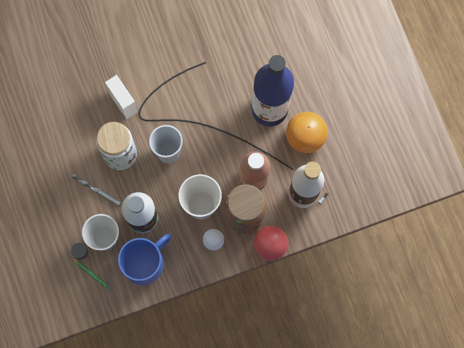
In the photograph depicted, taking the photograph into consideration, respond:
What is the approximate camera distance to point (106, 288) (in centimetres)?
201.2

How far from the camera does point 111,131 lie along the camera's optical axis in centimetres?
194.3

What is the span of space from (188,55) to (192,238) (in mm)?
387

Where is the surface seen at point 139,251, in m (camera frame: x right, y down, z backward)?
(-0.186, 0.155, -2.031)

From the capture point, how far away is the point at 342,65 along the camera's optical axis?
2120 mm

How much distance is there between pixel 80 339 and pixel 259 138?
914 millimetres

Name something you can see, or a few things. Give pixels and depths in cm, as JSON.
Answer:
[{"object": "box", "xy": [121, 96], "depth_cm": 201.9}, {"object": "cup", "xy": [166, 143], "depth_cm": 207.8}]

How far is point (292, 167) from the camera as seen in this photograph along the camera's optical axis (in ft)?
6.803

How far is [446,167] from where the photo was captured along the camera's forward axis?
6.810 ft

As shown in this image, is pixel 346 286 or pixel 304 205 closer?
pixel 304 205

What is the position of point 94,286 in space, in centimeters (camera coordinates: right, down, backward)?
(-27.4, 22.4, -202.0)

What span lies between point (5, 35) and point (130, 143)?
40.3cm

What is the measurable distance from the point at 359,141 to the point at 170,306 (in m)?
0.863

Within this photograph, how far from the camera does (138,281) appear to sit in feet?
6.421

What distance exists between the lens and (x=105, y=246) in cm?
203.2

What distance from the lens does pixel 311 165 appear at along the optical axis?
1.838 m

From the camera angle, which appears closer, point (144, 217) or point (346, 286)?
point (144, 217)

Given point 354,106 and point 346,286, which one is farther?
point 346,286
